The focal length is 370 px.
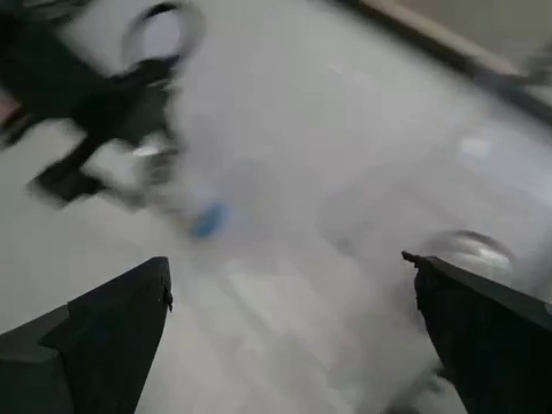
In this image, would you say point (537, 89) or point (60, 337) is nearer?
point (60, 337)

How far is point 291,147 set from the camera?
49.9cm

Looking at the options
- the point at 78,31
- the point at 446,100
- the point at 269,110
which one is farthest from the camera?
the point at 78,31

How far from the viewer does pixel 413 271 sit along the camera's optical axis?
408 mm

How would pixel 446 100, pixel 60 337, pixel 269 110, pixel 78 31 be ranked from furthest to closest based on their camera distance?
pixel 78 31 → pixel 269 110 → pixel 446 100 → pixel 60 337

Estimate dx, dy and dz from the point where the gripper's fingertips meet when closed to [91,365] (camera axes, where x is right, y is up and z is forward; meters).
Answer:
(-0.039, -0.010, -0.044)

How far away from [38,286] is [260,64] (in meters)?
0.456

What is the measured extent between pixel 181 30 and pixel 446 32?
16.40 inches

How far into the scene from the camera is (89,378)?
64mm

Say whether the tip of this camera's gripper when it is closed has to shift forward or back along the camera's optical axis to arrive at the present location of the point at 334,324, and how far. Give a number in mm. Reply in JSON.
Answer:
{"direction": "forward", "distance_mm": 298}

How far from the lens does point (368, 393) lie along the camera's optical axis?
37.7 centimetres

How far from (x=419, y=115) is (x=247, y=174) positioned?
0.754 feet

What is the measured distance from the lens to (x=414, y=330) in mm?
388

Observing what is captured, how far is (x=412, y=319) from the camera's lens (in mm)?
392

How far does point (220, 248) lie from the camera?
1.544 feet

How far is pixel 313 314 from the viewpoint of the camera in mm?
417

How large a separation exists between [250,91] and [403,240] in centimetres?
30.3

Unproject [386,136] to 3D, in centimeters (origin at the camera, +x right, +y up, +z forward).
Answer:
(13.9, 8.9, 47.4)

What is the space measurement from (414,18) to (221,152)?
1.057ft

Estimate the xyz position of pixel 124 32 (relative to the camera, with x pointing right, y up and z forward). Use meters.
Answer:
(-0.276, 0.318, 0.664)

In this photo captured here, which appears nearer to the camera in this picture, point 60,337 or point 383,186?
point 60,337

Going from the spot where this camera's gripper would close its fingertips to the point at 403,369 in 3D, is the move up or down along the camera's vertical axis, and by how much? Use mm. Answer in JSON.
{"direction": "down", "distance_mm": 145}

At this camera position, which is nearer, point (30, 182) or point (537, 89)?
point (537, 89)

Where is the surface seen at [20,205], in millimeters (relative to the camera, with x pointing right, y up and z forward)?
(-407, 3, 572)

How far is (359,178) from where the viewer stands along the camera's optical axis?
462mm

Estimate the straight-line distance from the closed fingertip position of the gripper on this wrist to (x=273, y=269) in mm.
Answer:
341

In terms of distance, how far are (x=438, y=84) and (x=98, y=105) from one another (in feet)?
1.339
